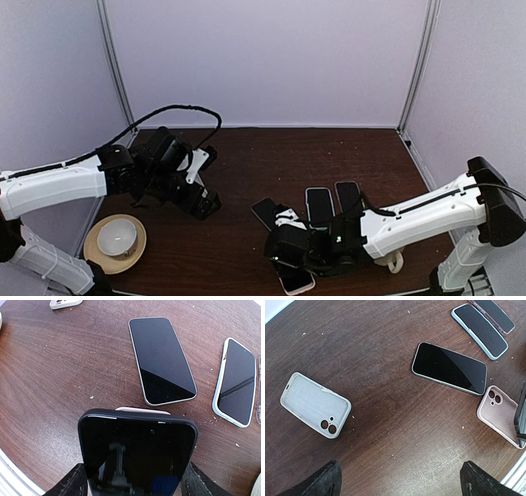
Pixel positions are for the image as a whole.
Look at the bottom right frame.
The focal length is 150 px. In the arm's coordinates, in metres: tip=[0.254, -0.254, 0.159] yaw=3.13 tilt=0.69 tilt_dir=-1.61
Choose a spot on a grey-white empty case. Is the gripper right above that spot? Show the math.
Grey-white empty case: at (314, 404)
Where the gripper would land: (399, 449)
Offset right in the picture ≈ -0.158 m
Offset up in the picture ≈ 0.072 m
Picture right, in the arm's axes = (cos(yaw), sin(yaw)) = (cos(3.13), sin(3.13)) = (-1.000, 0.012)
Picture up, in the arm's axes = (-sin(yaw), cos(yaw)) = (-0.012, -1.000)
Move = offset right * picture right + offset up * picture up = -0.158 * (-1.000, 0.012) + 0.072 * (-0.012, -1.000) = (0.157, -0.074) m
New position = tip + move = (0.254, -0.254) + (0.157, -0.074) = (0.411, -0.328) m
Length of the move = sqrt(0.157^2 + (-0.074)^2) = 0.174 m
Lined up (within 0.02 m)? 0.174 >= 0.02, so no
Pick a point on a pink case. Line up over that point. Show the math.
Pink case: at (501, 413)
Where the gripper would land: (399, 449)
Offset right in the picture ≈ 0.206 m
Offset up in the picture ≈ 0.057 m
Picture right, in the arm's axes = (cos(yaw), sin(yaw)) = (cos(3.13), sin(3.13)) = (-1.000, 0.012)
Picture up, in the arm's axes = (-sin(yaw), cos(yaw)) = (-0.012, -1.000)
Move = offset right * picture right + offset up * picture up = 0.206 * (-1.000, 0.012) + 0.057 * (-0.012, -1.000) = (-0.207, -0.055) m
New position = tip + move = (0.254, -0.254) + (-0.207, -0.055) = (0.047, -0.309) m
Length of the move = sqrt((-0.207)^2 + (-0.055)^2) = 0.214 m
Lined up before moving (within 0.02 m)? 0.214 >= 0.02, so no
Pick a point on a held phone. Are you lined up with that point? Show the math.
Held phone: at (522, 416)
Where the gripper would land: (399, 449)
Offset right in the picture ≈ 0.187 m
Offset up in the picture ≈ 0.040 m
Picture right, in the arm's axes = (cos(yaw), sin(yaw)) = (cos(3.13), sin(3.13)) = (-1.000, 0.012)
Picture up, in the arm's axes = (-sin(yaw), cos(yaw)) = (-0.012, -1.000)
Move = offset right * picture right + offset up * picture up = 0.187 * (-1.000, 0.012) + 0.040 * (-0.012, -1.000) = (-0.187, -0.038) m
New position = tip + move = (0.254, -0.254) + (-0.187, -0.038) = (0.067, -0.292) m
Length of the move = sqrt((-0.187)^2 + (-0.038)^2) = 0.191 m
Lined up (within 0.02 m)? 0.191 >= 0.02, so no
